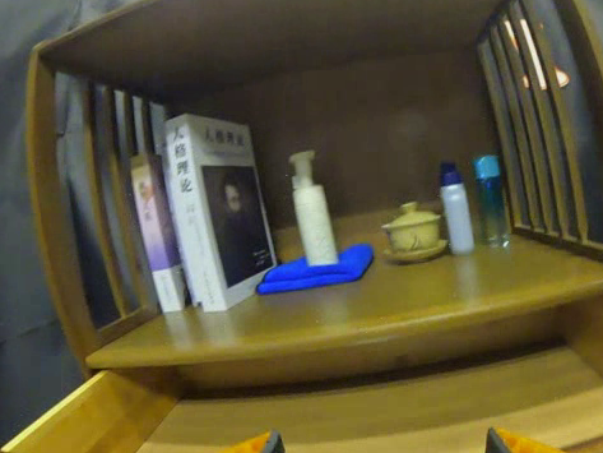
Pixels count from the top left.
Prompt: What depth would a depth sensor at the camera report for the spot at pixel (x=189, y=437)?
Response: Roughly 0.387 meters from the viewpoint.

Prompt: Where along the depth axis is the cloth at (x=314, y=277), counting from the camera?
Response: Depth: 0.525 meters.

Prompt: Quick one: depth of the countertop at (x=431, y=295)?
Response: Its depth is about 0.372 meters.

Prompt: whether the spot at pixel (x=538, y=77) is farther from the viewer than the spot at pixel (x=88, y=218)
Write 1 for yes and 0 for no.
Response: 0

